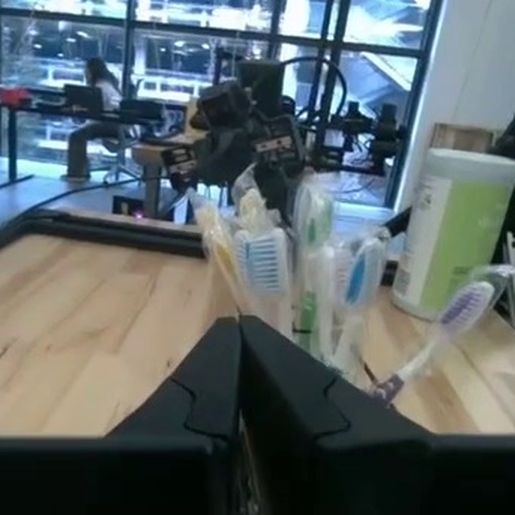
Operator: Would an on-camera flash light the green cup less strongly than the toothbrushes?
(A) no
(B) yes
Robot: B
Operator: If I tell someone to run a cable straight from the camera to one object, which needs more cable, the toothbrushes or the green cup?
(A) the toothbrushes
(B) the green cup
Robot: B
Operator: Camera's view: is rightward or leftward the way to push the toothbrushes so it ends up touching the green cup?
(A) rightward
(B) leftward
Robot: A
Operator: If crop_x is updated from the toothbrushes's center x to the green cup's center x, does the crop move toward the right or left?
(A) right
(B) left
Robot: A
